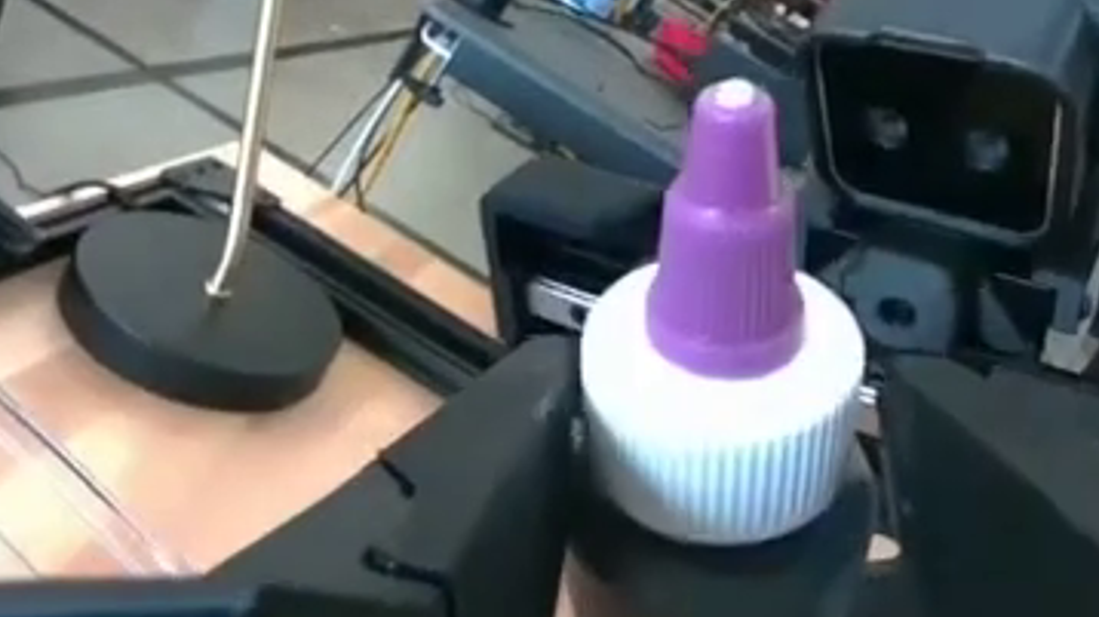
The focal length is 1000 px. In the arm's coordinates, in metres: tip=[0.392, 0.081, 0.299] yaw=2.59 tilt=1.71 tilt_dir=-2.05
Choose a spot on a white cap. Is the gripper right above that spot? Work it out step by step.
White cap: at (726, 403)
Spot straight below the gripper: below the picture
Gap right in the picture ≈ -0.005 m
Gap up in the picture ≈ -0.013 m, ignoring height (the point only appears above the landing spot because of the viewpoint)
Picture right, in the arm's axes = (cos(yaw), sin(yaw)) = (cos(2.59), sin(2.59)) = (-0.852, 0.524)
Picture up, in the arm's axes = (-sin(yaw), cos(yaw)) = (-0.524, -0.852)
Move = gap right × picture right + gap up × picture up = -0.005 × (-0.852, 0.524) + (-0.013) × (-0.524, -0.852) = (0.011, 0.008) m
New position = tip + move = (0.392, 0.081) + (0.011, 0.008) = (0.403, 0.089) m
Distance to move = √(0.011² + 0.008²) = 0.014 m
Lined up (within 0.02 m)? 0.014 < 0.02, so yes
